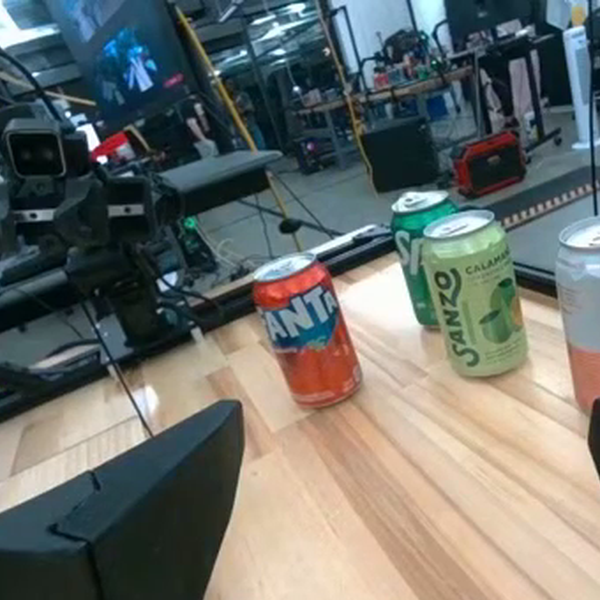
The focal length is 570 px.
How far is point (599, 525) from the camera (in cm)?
30.0
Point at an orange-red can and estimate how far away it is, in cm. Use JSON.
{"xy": [306, 332], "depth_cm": 45.4}
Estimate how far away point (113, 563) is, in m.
0.06
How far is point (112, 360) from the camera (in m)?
0.69
